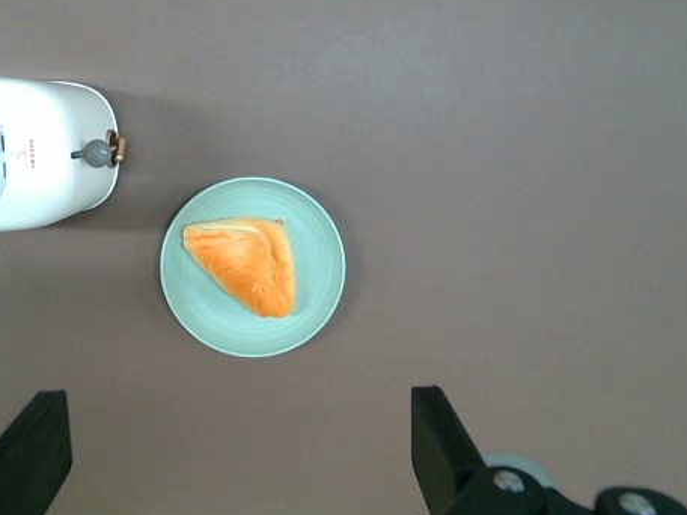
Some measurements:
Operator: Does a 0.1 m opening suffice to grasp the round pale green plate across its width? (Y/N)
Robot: N
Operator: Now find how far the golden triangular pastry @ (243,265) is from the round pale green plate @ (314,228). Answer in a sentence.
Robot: It comes to 0.090 m.
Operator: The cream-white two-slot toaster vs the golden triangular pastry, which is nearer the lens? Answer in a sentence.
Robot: It's the cream-white two-slot toaster.
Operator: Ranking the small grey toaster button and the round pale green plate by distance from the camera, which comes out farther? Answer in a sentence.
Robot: The round pale green plate is further.
